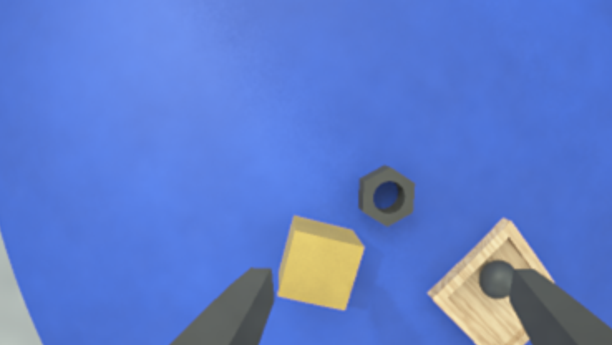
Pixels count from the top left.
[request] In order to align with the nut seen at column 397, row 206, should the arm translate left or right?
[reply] Easy: right.
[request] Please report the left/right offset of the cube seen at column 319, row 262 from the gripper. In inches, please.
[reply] 1.4 in to the left to line up with the cube seen at column 319, row 262.
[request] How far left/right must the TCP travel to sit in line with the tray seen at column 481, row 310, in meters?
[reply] It's 0.079 m to the right.
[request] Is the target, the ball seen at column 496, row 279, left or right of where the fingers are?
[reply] The answer is right.
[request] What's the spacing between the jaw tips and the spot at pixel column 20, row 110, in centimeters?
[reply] 27.4 cm away.
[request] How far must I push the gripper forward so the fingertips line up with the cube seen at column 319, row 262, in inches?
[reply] Still 3.3 in.
